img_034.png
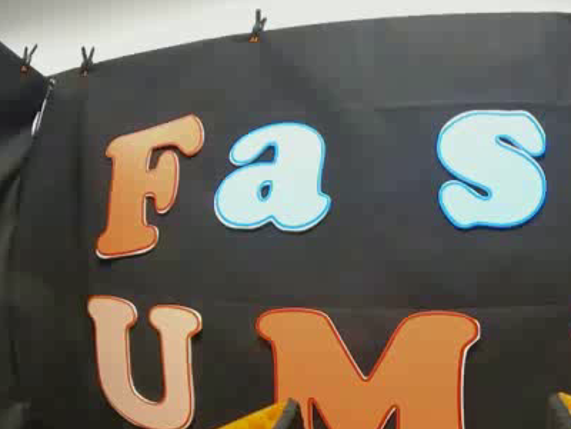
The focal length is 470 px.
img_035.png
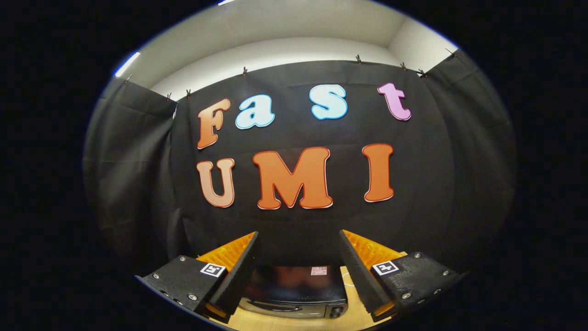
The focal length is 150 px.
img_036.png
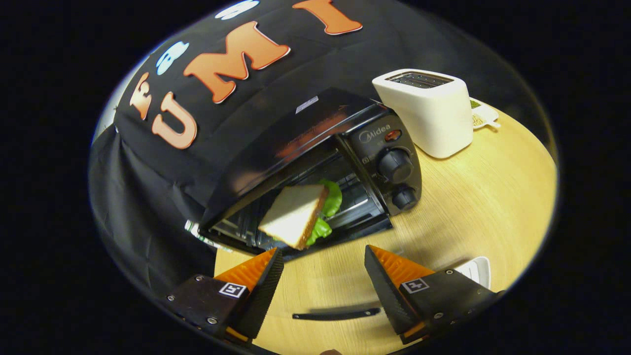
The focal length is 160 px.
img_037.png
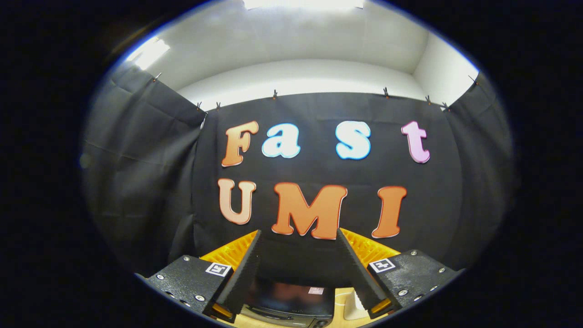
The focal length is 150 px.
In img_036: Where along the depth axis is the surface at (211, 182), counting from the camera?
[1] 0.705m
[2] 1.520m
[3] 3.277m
1
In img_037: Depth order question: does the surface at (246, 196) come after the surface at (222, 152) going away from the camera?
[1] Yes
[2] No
2
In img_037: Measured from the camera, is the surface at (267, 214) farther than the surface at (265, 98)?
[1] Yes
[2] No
2
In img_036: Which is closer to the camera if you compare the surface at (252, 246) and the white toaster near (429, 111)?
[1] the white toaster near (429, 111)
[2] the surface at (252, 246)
1
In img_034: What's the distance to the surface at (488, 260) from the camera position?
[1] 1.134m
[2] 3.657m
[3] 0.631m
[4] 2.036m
3
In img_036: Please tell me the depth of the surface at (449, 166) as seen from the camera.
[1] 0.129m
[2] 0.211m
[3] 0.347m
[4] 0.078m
2
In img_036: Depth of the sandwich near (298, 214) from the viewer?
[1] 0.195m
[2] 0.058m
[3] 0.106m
1
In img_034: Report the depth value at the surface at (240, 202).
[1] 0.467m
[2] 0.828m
2
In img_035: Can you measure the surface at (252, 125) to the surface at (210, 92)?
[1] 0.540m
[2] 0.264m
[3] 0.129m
1
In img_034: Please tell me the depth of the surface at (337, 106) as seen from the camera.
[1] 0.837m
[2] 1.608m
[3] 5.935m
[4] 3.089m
1
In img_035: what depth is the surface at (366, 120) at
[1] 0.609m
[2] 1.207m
1
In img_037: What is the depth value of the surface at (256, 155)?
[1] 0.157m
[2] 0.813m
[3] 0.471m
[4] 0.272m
2
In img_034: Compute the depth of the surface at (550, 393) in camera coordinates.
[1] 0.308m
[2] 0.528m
2
